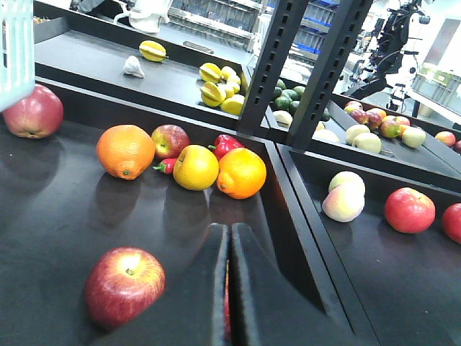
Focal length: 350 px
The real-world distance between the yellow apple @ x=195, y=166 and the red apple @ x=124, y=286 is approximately 0.309m.
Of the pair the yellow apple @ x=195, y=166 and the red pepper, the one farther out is the red pepper.
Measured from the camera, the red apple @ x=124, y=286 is 0.339m away.
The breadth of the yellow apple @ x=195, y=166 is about 0.081m.
